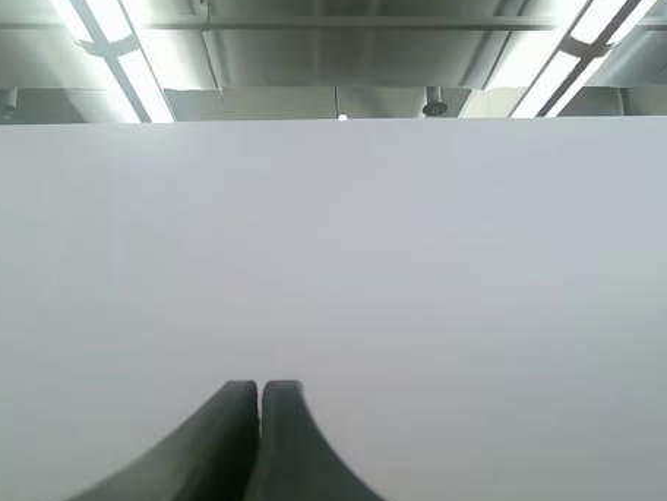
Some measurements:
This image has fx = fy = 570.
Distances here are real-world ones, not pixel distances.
distance point (650, 93) to point (38, 192) - 352.8 cm
point (502, 418) z distance from camera - 55.9 cm
point (281, 113) depth estimate - 324.8 cm
depth at point (650, 93) - 329.4 cm
viewer distance to point (38, 192) - 61.7 cm
viewer distance to point (408, 66) - 265.4 cm
